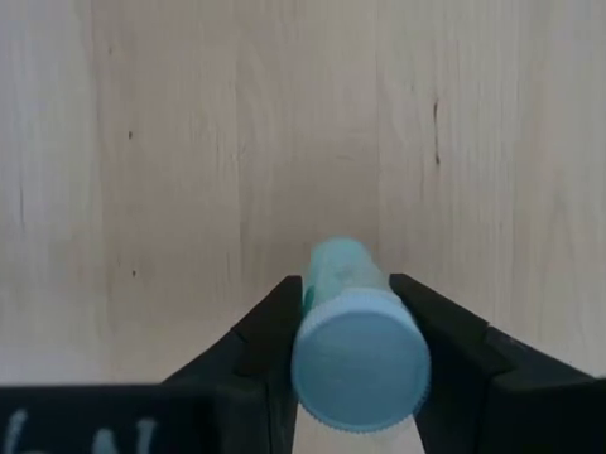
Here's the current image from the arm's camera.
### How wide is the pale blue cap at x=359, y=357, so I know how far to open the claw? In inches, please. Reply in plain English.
The estimated width of the pale blue cap at x=359, y=357 is 1.0 inches.

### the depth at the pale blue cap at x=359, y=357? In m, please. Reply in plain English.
The distance from the camera to the pale blue cap at x=359, y=357 is 0.074 meters.

